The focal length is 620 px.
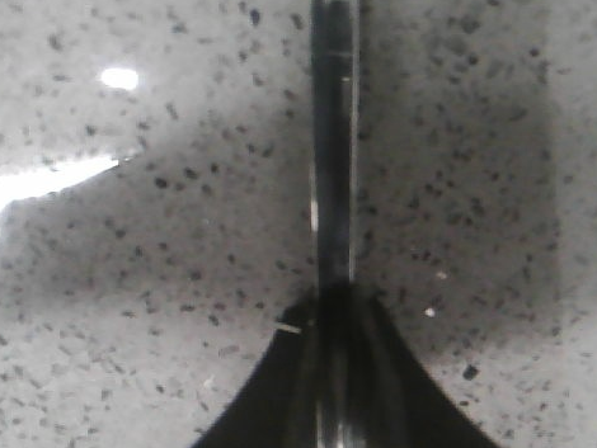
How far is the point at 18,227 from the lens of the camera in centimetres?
11.3

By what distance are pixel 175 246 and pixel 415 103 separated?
51mm

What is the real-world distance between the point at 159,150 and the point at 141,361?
4.2cm

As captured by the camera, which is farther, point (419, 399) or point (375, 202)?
point (375, 202)

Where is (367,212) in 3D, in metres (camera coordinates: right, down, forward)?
(0.013, -0.002, 0.117)

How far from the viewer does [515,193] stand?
0.388 ft

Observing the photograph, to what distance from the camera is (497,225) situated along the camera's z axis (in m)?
0.120

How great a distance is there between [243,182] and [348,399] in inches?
1.86

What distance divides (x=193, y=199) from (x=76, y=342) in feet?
0.118

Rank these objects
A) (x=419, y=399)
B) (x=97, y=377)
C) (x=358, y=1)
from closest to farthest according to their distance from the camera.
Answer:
(x=419, y=399)
(x=358, y=1)
(x=97, y=377)

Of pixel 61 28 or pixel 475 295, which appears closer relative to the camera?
pixel 61 28

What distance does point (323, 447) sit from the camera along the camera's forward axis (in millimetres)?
132

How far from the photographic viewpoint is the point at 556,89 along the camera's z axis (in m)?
0.111

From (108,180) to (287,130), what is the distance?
0.107 feet

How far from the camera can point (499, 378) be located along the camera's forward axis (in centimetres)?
13.4

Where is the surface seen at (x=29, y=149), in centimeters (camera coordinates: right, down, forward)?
(-4.5, -1.3, 10.8)

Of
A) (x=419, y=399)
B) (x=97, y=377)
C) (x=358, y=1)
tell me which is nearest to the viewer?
(x=419, y=399)

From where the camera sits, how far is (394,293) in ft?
0.407

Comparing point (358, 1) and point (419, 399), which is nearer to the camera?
point (419, 399)

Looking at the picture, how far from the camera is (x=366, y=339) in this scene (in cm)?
9.9

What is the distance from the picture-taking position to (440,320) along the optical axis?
12.7cm

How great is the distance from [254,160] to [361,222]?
24 mm

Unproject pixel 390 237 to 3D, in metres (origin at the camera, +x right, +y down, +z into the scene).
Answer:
(0.018, 0.003, 0.120)
